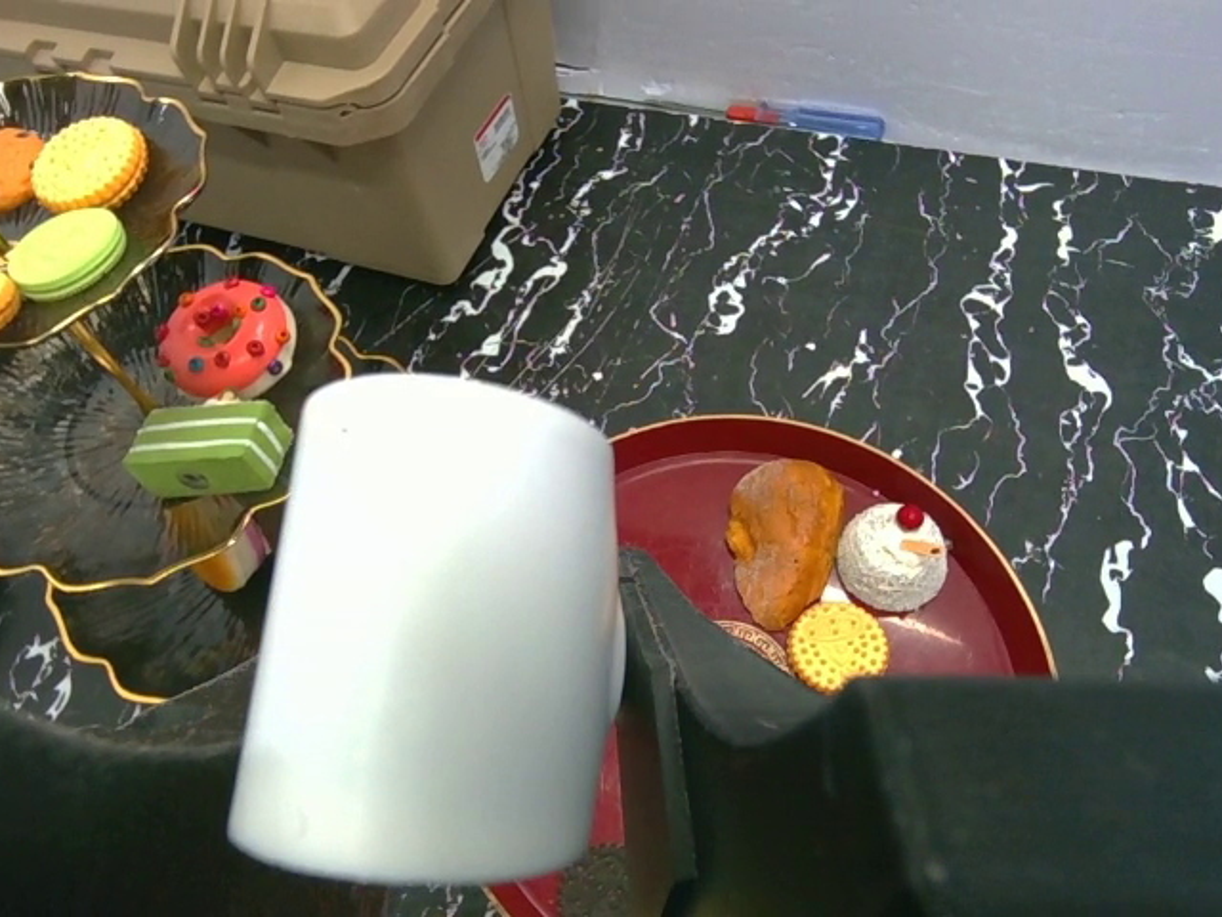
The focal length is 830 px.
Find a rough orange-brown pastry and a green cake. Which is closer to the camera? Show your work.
Rough orange-brown pastry: pixel (787, 501), depth: about 44.7 cm
Green cake: pixel (209, 449), depth: about 37.0 cm
Depths: 37.0 < 44.7
Answer: green cake
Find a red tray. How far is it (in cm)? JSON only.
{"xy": [972, 635], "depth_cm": 41.7}
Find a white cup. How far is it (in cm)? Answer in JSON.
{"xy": [443, 639], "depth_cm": 7.8}
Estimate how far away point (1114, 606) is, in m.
0.416
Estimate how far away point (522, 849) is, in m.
0.077
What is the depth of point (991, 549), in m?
0.412
